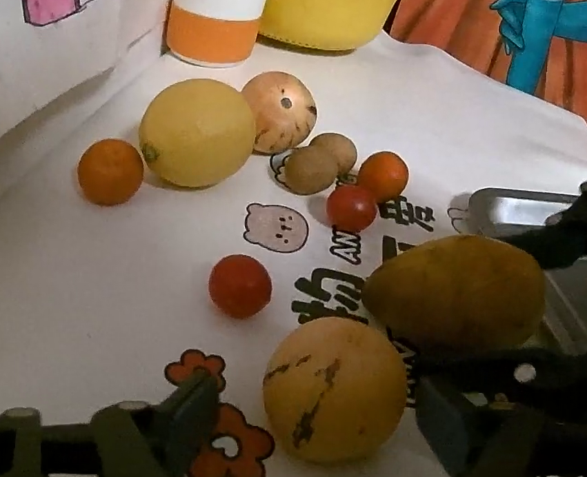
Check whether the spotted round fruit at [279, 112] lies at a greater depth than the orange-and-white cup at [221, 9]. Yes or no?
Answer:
No.
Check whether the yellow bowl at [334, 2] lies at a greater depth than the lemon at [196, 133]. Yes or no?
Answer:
Yes.
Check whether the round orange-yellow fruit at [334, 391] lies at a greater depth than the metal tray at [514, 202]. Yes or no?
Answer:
No.
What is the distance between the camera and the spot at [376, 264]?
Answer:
25.3 cm.
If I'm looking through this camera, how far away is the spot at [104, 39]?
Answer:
26.5 cm.
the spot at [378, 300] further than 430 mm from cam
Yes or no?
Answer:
No.
